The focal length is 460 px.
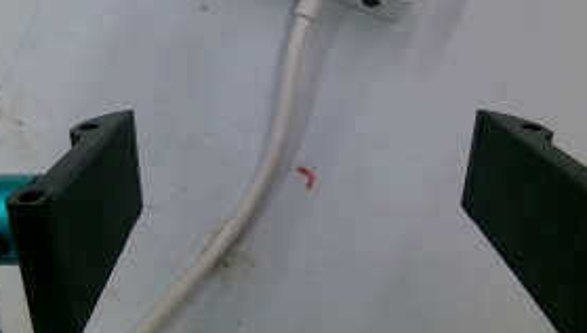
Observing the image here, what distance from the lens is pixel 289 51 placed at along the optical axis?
203mm

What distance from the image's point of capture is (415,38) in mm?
216

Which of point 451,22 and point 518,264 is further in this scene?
point 451,22

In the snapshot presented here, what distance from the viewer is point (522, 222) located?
0.306 ft

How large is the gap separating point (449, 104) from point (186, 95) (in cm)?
12.4

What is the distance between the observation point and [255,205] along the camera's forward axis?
0.214 meters

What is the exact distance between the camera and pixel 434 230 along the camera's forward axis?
0.724 ft

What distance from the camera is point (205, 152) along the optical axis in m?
0.215

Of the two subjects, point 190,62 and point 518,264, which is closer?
point 518,264

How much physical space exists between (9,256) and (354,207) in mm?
163

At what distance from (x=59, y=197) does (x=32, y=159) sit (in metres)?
0.168

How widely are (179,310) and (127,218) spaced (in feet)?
0.431

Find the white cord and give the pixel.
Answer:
(280, 142)

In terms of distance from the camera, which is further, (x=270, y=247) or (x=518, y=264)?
(x=270, y=247)

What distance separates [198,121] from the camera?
0.214m

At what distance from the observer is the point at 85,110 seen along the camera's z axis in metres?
0.212

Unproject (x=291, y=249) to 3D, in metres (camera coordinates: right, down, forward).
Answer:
(-0.001, 0.039, 0.218)

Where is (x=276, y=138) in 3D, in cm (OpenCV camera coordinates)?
(-0.8, -1.3, 21.0)
